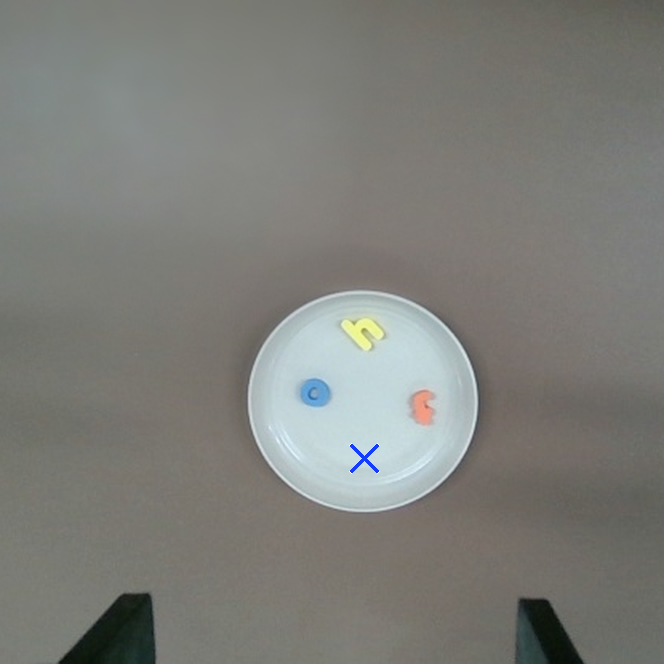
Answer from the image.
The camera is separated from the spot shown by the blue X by 57 cm.
